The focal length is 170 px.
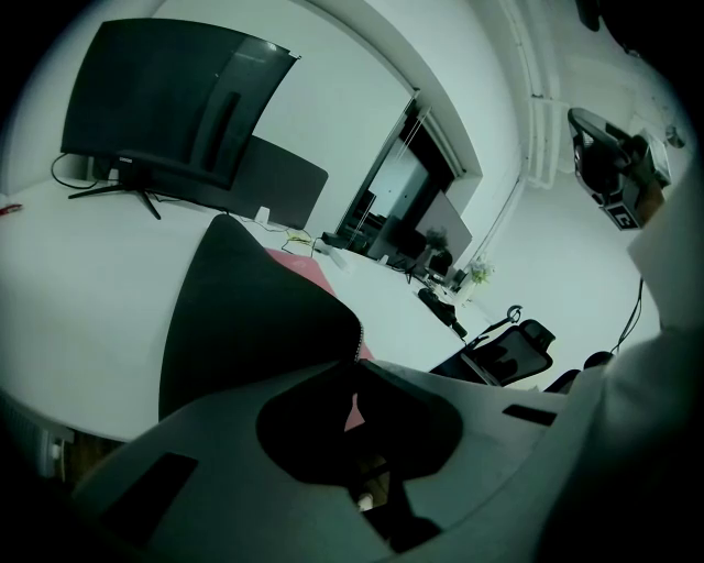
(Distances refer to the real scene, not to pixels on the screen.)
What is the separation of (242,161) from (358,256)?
606 mm

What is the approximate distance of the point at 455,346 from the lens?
1.623 ft

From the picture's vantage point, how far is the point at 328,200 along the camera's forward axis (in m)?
0.829

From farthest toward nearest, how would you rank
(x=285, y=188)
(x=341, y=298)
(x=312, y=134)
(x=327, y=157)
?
(x=327, y=157)
(x=312, y=134)
(x=285, y=188)
(x=341, y=298)

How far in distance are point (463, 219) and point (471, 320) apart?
0.886 m

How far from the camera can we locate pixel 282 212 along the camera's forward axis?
0.553 meters

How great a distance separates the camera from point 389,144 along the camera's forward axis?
0.801 m

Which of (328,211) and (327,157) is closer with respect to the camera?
(327,157)

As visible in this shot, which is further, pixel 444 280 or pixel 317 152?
pixel 444 280

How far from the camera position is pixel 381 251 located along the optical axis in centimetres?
90.1

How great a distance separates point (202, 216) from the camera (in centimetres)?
36.6

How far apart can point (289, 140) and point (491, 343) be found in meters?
1.952

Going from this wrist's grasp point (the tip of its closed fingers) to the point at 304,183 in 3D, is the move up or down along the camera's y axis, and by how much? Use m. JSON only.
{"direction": "up", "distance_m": 0.399}

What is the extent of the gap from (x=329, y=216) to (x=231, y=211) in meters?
0.524

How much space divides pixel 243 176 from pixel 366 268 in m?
0.571

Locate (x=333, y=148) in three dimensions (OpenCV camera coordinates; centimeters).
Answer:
(-8.2, -64.0, 67.4)

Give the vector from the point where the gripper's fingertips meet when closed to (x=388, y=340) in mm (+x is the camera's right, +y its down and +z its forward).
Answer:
(76, 77, 243)

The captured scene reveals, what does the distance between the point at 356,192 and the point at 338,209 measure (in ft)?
0.481

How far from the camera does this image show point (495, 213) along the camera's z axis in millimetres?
1642

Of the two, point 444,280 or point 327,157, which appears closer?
point 327,157

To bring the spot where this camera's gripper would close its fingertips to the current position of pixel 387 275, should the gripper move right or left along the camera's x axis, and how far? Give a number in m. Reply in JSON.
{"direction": "right", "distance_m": 0.172}

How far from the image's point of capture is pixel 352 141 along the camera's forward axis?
2.245ft

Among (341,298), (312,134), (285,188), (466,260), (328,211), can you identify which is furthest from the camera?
(466,260)

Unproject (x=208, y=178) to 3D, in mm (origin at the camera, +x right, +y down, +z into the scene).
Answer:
(-347, -252, 292)

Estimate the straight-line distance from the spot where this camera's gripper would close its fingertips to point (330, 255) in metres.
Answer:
0.526

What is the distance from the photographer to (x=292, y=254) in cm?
43.9

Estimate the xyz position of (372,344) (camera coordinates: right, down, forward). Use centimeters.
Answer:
(4.2, 12.5, 31.5)
